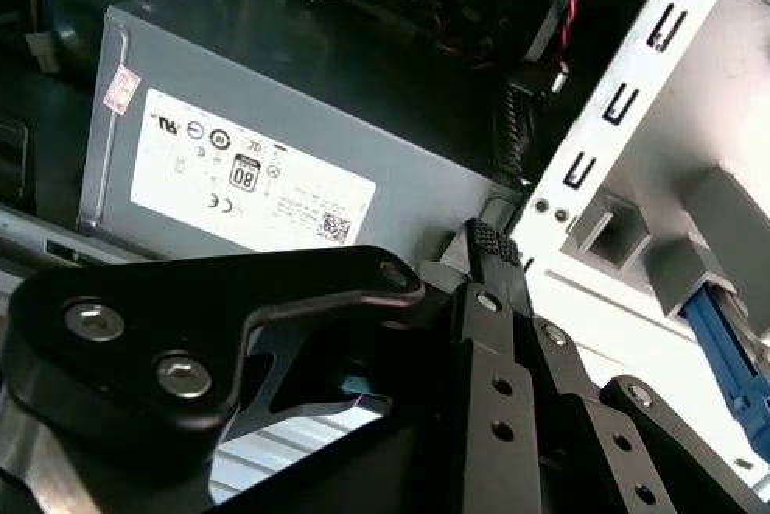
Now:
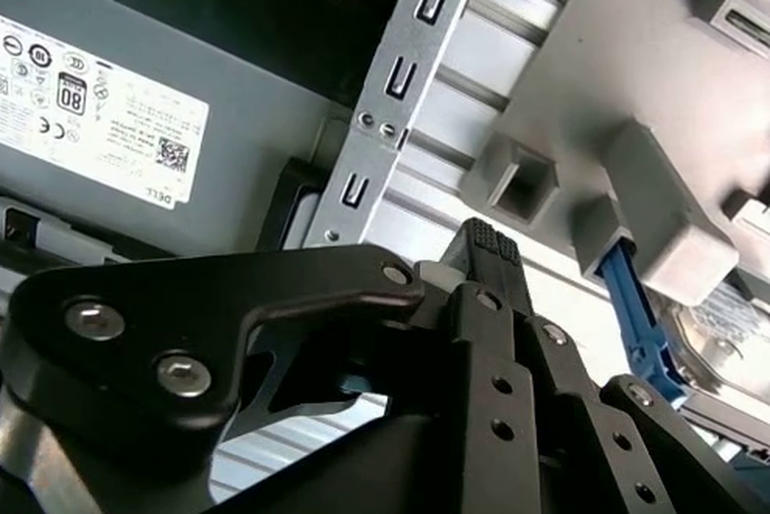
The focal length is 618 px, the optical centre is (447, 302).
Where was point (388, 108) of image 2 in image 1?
[562, 196]
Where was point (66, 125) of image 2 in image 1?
[234, 200]
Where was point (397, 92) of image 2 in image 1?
[573, 182]
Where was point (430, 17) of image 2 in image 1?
[614, 118]
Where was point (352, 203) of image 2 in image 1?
hidden
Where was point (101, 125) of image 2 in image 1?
[269, 201]
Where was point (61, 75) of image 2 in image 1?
[237, 156]
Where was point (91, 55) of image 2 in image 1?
[268, 138]
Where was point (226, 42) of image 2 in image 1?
[395, 126]
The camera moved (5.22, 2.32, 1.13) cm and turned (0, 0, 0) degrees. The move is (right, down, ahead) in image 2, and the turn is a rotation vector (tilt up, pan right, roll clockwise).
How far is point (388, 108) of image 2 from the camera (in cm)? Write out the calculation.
Match in image 1: (562, 196)
Lens distortion: small
Corrected for the turn = (562, 196) rotated by (0, 0, 0) degrees = (562, 196)
Disparity in x = 562 - 388 = 174 px
Pixels from centre = 562 - 447 = 115 px
Depth = (focal length · move right - pixels from centre · move ahead) / disparity = (618 · 5.22 - 115 · 1.13) / 174 = (3225.96 - 129.95) / 174 = 3096.01 / 174 = 17.8 cm
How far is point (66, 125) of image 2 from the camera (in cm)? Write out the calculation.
Match in image 1: (234, 200)
Lens distortion: small
Corrected for the turn = (234, 200) rotated by (0, 0, 0) degrees = (234, 200)
Disparity in x = 234 - 66 = 168 px
Pixels from centre = 234 - 447 = -213 px
Depth = (focal length · move right - pixels from centre · move ahead) / disparity = (618 · 5.22 - (-213) · 1.13) / 168 = (3225.96 - (-240.69)) / 168 = 3466.65 / 168 = 20.6 cm
